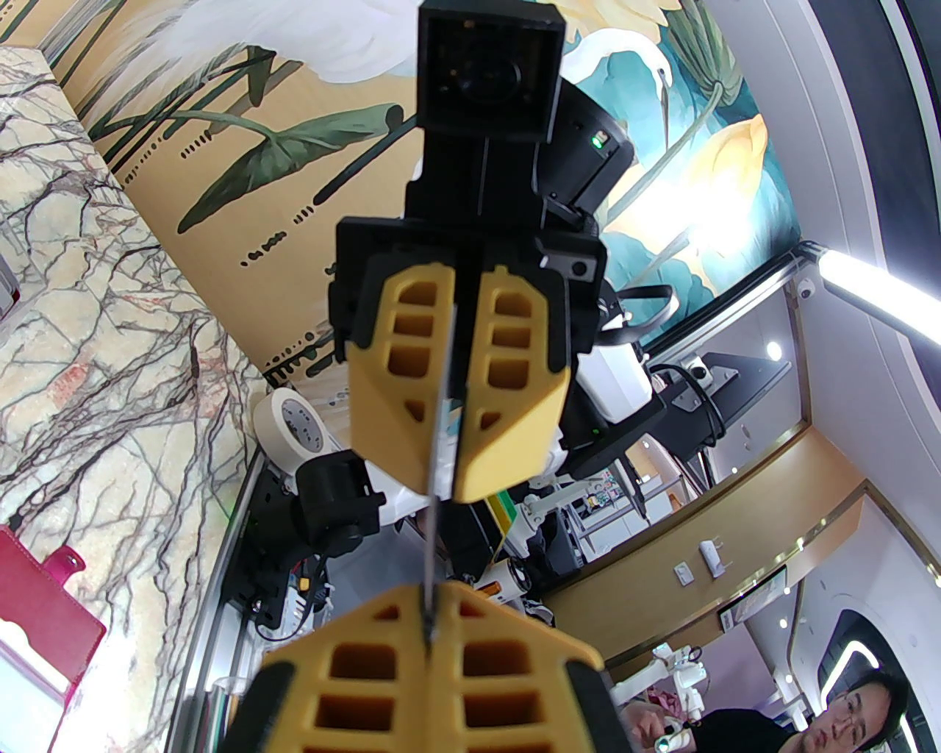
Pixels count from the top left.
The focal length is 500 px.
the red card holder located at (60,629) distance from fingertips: 29 centimeters
